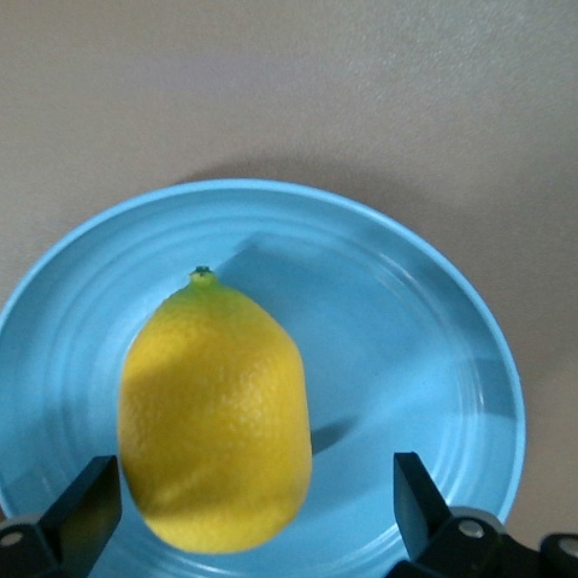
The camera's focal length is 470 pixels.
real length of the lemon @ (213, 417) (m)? It comes to about 0.082 m.
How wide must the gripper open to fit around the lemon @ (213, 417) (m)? 0.056 m wide.
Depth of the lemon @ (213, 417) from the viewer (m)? Looks like 0.123 m.
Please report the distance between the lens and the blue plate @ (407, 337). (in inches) About 6.8 in from the camera.
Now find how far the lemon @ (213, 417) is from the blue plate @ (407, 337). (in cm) I'd say 8.2 cm.
